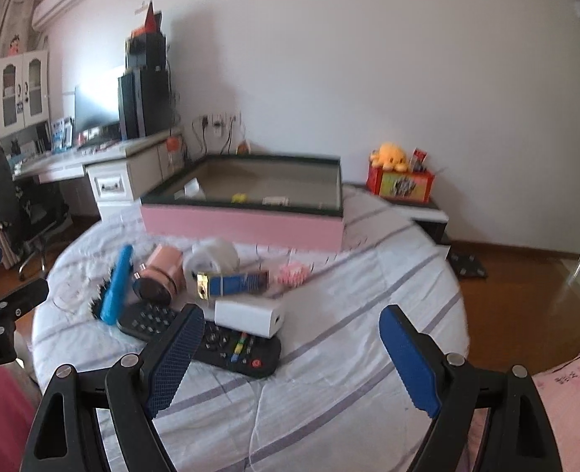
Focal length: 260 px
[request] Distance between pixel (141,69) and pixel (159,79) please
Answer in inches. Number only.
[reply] 6.4
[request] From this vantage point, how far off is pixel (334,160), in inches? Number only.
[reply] 19.0
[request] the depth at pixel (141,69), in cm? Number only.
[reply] 89.8
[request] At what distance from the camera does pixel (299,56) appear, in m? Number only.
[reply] 1.110
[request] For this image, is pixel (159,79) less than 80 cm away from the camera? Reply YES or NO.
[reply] NO
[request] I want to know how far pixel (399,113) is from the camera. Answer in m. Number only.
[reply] 1.206
